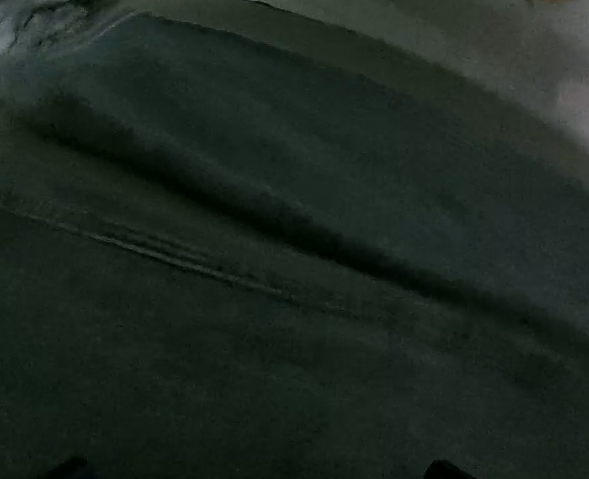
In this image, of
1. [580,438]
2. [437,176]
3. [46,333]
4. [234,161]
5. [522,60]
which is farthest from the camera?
[522,60]

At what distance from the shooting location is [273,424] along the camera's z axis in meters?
0.15

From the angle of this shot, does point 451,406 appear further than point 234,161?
No

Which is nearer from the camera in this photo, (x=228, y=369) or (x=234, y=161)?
(x=228, y=369)

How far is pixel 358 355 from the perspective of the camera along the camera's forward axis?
188 mm

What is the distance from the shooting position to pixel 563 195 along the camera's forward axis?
1.160ft

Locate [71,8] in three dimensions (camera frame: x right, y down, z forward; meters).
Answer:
(-0.198, -0.228, 0.399)

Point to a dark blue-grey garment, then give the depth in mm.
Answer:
(261, 277), 201 mm

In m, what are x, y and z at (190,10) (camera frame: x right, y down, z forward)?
(-0.098, -0.237, 0.461)

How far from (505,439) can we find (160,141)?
0.22 meters

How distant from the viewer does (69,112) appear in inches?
10.80

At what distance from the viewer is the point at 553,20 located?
0.45 meters

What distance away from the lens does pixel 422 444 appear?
16.4 cm

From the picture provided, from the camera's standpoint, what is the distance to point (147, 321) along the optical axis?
173 millimetres

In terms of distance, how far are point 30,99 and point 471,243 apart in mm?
282

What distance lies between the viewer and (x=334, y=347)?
0.616 feet

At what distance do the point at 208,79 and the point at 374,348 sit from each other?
233 mm

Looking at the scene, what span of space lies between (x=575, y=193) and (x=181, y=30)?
0.35 metres
